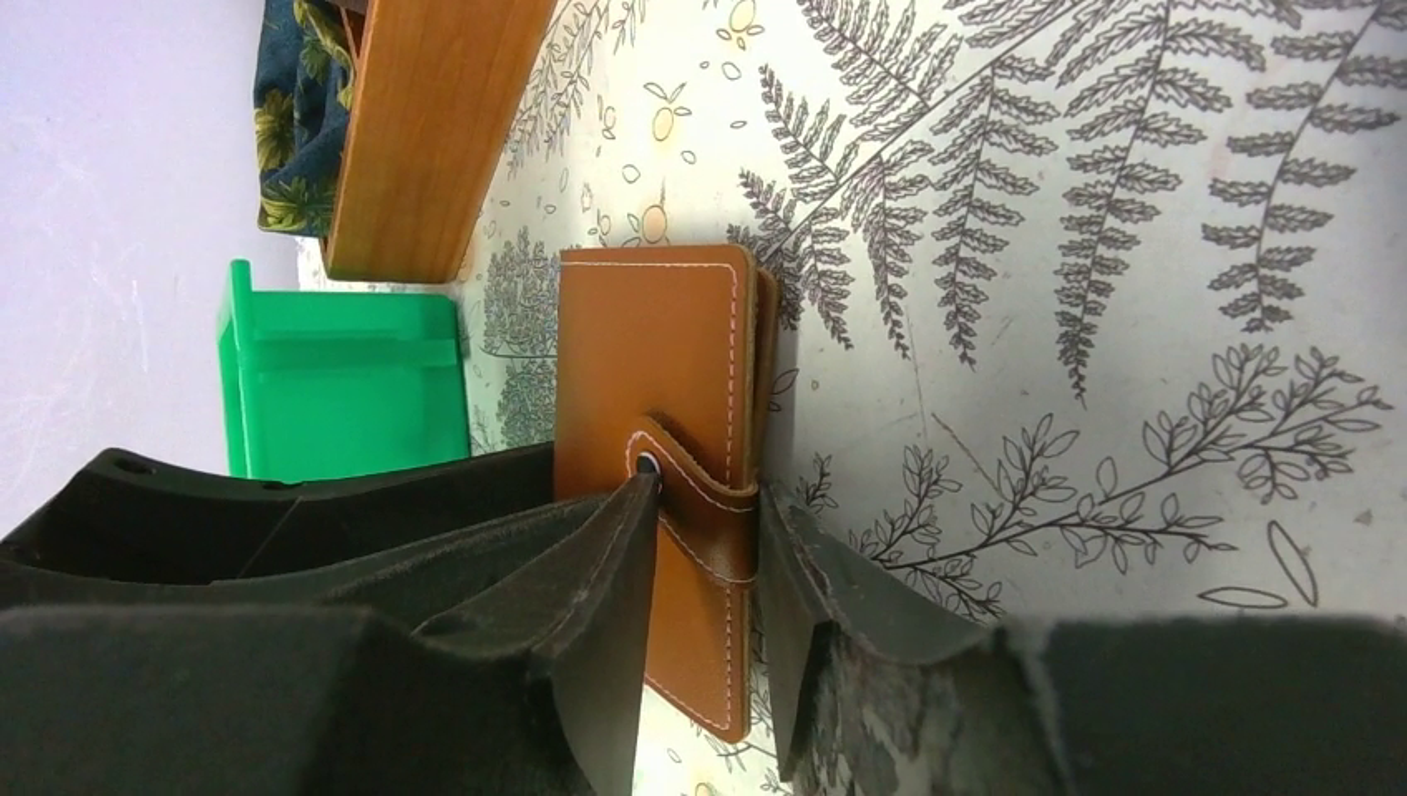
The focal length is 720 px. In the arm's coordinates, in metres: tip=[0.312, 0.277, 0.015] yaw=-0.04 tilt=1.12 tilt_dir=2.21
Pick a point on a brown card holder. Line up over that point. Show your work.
Brown card holder: pixel (666, 315)
Spot straight below the gripper: (706, 494)
Error right in the picture ~ -0.010 m
Error up in the picture ~ 0.037 m
Picture right, in the arm's axes = (cos(yaw), sin(yaw)) = (cos(-0.04), sin(-0.04)) = (0.999, -0.040)
Picture up, in the arm's axes = (-sin(yaw), cos(yaw)) = (0.040, 0.999)
Move = error right * picture right + error up * picture up = -0.010 * (0.999, -0.040) + 0.037 * (0.040, 0.999) = (-0.009, 0.037) m
Target = tip + move = (0.312, 0.277) + (-0.009, 0.037) = (0.303, 0.314) m
Length of the move = sqrt((-0.009)**2 + 0.037**2) = 0.038 m
Already lined up (within 0.02 m)? 0.038 >= 0.02, so no
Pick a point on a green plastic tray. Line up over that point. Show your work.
Green plastic tray: pixel (339, 360)
Spot straight below the gripper: (706, 494)
Error right in the picture ~ -0.177 m
Error up in the picture ~ 0.025 m
Picture right, in the arm's axes = (cos(yaw), sin(yaw)) = (cos(-0.04), sin(-0.04)) = (0.999, -0.040)
Picture up, in the arm's axes = (-sin(yaw), cos(yaw)) = (0.040, 0.999)
Move = error right * picture right + error up * picture up = -0.177 * (0.999, -0.040) + 0.025 * (0.040, 0.999) = (-0.176, 0.032) m
Target = tip + move = (0.312, 0.277) + (-0.176, 0.032) = (0.136, 0.309) m
Length of the move = sqrt((-0.176)**2 + 0.032**2) = 0.179 m
Already lined up (within 0.02 m)? 0.179 >= 0.02, so no
